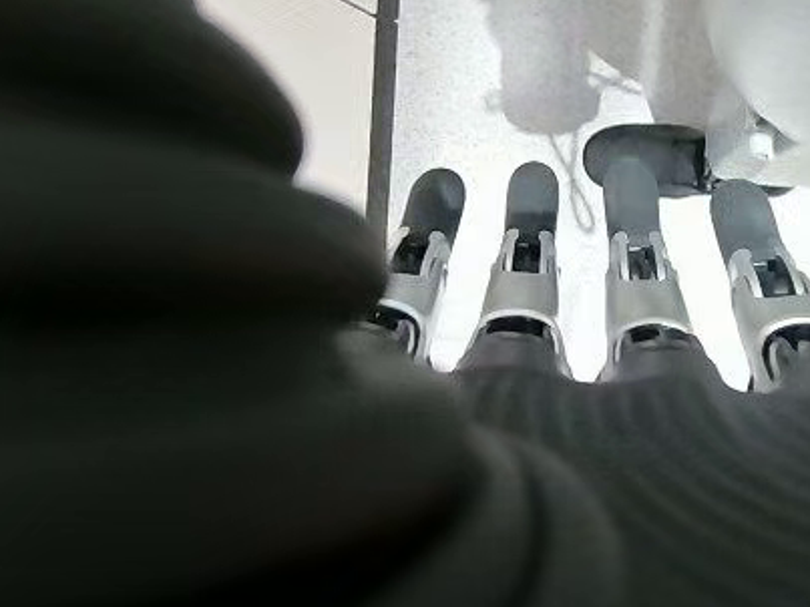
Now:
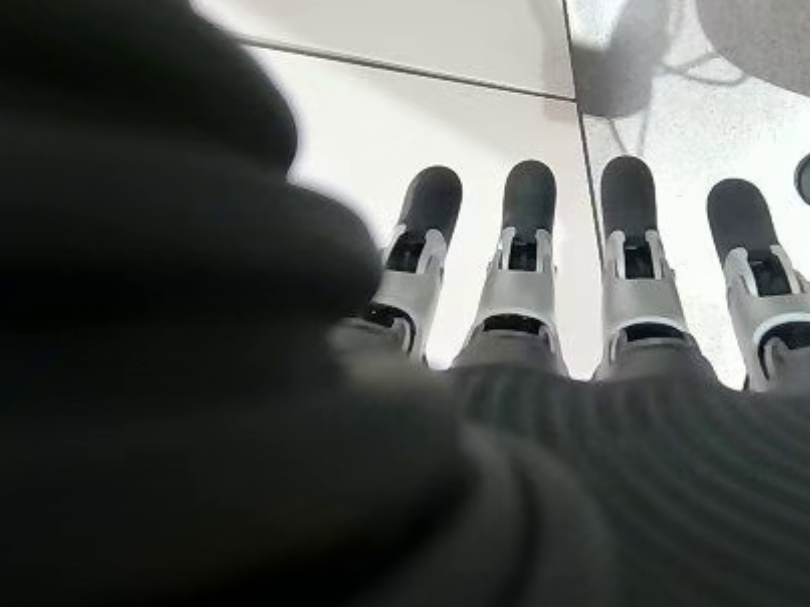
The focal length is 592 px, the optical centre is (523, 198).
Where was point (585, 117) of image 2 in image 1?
[401, 45]
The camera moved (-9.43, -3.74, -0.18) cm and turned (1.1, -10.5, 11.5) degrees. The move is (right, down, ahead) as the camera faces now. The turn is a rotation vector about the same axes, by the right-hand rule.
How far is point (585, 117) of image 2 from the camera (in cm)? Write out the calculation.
Same point in image 1: (401, 45)
Lens distortion: small
Corrected for the turn = (401, 45) rotated by (-1.1, 10.5, -11.5) degrees = (485, 76)
Shift in x = 485 - 585 = -100 px
Pixels from centre = 485 - 523 = -38 px
Depth = (focal length · move right - pixels from centre · move ahead) / shift = (592 · (-9.43) - (-38) · (-0.18)) / (-100) = (-5582.56 - 6.84) / (-100) = -5589.4 / (-100) = 55.9 cm
